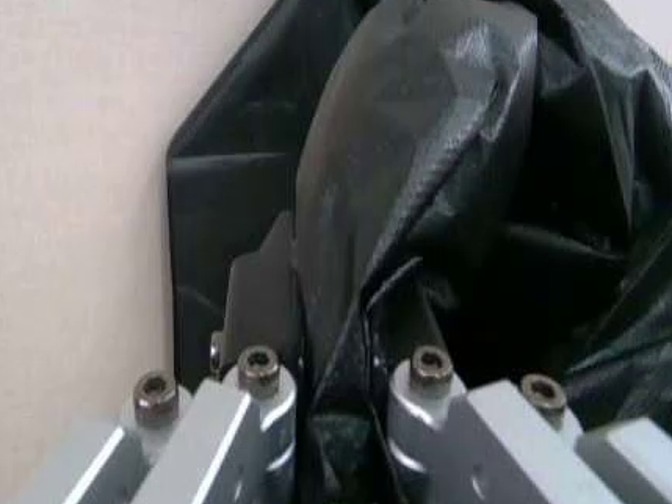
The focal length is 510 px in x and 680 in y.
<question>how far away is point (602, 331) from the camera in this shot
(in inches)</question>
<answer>Maybe 5.5 in.</answer>
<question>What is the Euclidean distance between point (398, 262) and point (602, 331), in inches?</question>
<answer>That's roughly 2.6 in.</answer>
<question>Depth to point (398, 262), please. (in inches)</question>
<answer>Approximately 4.1 in.</answer>
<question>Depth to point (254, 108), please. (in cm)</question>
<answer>That's 31.1 cm.</answer>
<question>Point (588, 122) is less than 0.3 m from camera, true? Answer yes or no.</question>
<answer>Yes</answer>
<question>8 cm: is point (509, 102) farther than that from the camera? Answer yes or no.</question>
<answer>Yes</answer>
